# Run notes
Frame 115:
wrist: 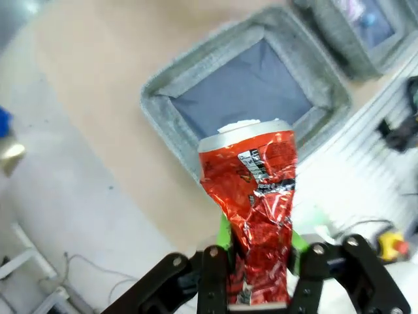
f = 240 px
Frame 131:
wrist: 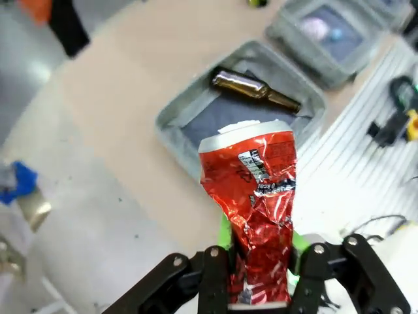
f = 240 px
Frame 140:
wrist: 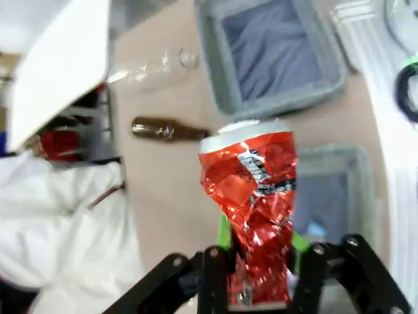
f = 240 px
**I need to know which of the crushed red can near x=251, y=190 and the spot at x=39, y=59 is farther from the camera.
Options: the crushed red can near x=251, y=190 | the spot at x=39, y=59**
the spot at x=39, y=59

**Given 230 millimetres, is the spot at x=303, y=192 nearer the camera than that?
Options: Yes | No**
No

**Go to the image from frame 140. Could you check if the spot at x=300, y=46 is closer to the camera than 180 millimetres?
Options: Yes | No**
No

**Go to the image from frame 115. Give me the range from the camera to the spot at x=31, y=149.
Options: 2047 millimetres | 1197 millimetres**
1197 millimetres

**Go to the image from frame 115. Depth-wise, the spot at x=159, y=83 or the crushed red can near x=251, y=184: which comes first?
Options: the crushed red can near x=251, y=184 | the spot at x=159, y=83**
the crushed red can near x=251, y=184

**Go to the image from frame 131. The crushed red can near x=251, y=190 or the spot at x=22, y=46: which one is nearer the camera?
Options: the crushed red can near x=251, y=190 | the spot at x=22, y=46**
the crushed red can near x=251, y=190

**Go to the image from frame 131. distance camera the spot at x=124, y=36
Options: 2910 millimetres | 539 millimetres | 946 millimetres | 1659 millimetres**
539 millimetres

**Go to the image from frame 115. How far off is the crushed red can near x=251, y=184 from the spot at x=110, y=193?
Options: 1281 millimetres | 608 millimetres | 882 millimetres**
1281 millimetres

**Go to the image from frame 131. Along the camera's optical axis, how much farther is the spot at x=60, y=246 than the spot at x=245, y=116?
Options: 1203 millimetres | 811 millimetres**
811 millimetres

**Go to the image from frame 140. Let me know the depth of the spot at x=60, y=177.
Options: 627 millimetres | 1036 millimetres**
627 millimetres

